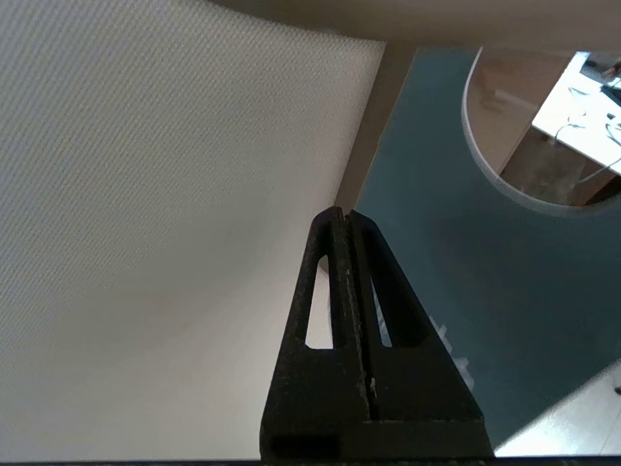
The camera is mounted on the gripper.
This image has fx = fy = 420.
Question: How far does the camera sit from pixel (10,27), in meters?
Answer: Somewhere near 0.095 meters.

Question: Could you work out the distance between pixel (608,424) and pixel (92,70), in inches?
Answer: Approximately 59.1 inches.

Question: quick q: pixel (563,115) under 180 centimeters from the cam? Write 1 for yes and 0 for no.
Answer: 1

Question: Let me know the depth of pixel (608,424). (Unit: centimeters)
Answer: The depth is 116.8 centimeters.

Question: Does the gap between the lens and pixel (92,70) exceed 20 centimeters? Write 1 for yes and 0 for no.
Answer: 0

